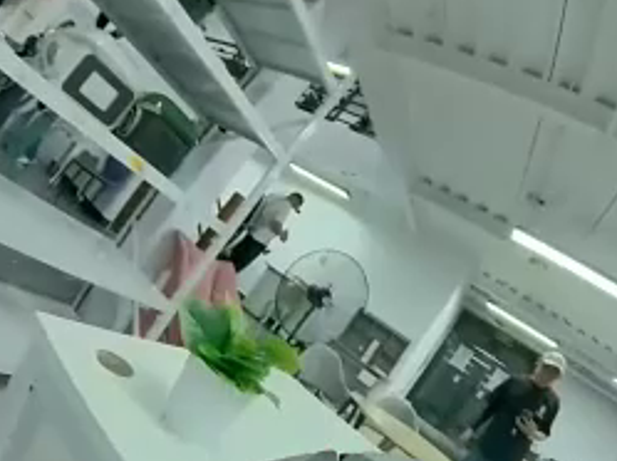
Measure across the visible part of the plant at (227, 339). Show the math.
Real size ≈ 12.5 cm
Endpoints: (184, 308), (268, 370)
Apparent size = √((268 - 184)² + (370 - 308)²) = 104 px
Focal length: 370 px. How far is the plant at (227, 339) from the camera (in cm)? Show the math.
Distance = focal length · real size / apparent size = 370 · 12.5 / 104 = 44.5 cm
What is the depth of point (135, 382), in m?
0.451
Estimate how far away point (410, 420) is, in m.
2.361
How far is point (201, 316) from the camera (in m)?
0.433
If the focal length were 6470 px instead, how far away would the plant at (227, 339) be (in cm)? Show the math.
Distance = focal length · real size / apparent size = 6470 · 12.5 / 104 = 777.6 cm
